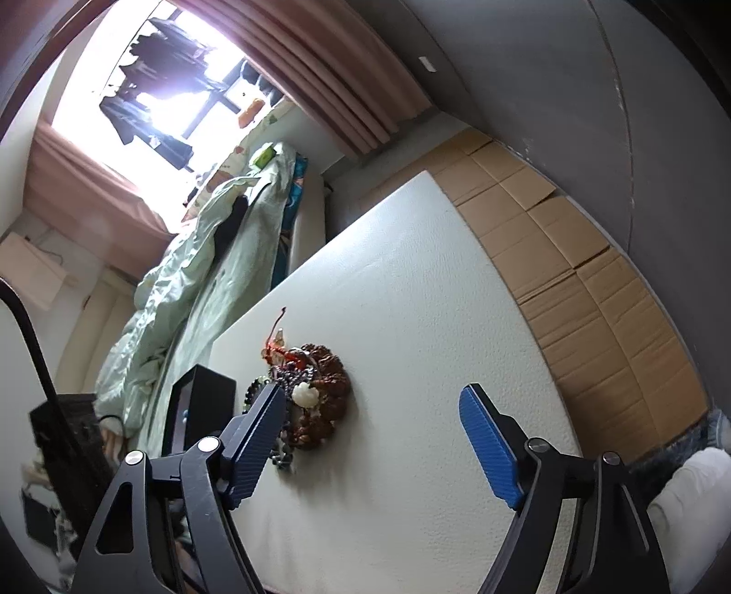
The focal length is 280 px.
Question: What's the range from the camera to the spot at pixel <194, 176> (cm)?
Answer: Approximately 181.0 cm

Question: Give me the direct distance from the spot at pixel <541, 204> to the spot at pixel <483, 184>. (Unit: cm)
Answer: Approximately 24.5 cm

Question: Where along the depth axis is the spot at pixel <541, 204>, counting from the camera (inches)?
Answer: Approximately 25.5 in

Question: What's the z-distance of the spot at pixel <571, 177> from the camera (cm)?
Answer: Approximately 51.8 cm

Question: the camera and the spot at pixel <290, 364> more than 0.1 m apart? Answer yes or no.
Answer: Yes

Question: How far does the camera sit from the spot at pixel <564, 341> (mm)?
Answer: Approximately 482 mm

